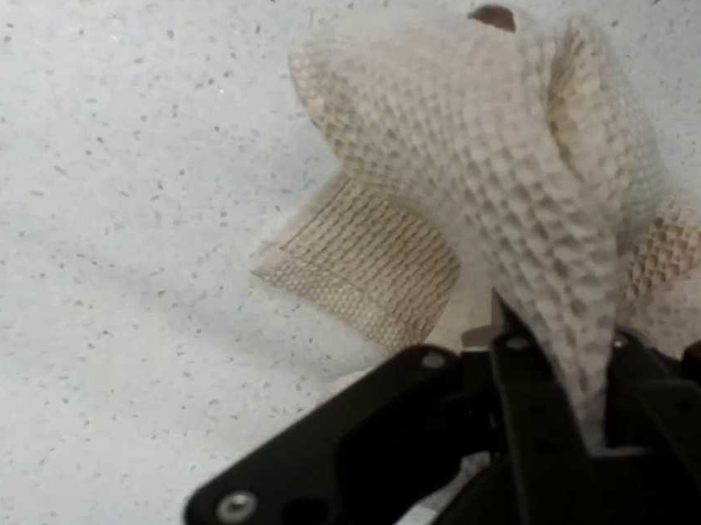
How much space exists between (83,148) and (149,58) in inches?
1.70

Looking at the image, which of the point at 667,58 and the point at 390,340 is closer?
the point at 667,58

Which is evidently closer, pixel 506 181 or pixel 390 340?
pixel 506 181

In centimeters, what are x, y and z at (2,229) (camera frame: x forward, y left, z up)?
(24.9, 13.2, 1.3)

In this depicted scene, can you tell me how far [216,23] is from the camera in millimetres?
207

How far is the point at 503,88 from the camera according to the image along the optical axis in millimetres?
136

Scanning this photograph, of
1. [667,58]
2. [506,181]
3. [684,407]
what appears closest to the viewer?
[684,407]

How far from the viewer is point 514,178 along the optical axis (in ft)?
0.424

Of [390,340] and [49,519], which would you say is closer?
[390,340]

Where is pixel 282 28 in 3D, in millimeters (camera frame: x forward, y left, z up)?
(205, 23, 79)

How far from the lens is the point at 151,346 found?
271mm

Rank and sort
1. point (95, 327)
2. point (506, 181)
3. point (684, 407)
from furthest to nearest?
point (95, 327) > point (506, 181) > point (684, 407)

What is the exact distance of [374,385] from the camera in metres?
0.111

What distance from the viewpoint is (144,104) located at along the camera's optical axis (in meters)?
0.221

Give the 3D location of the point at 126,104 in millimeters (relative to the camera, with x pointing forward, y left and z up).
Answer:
(222, 78, 56)

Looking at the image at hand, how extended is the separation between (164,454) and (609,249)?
0.805ft

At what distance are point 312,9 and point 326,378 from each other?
154 millimetres

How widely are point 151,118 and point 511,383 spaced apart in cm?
17.0

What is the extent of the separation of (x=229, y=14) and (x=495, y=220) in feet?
0.412

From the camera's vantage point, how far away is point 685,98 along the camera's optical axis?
0.204m

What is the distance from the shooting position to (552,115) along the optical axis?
13.6 centimetres

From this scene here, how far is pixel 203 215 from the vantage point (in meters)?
0.240

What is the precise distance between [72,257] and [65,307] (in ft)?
0.081
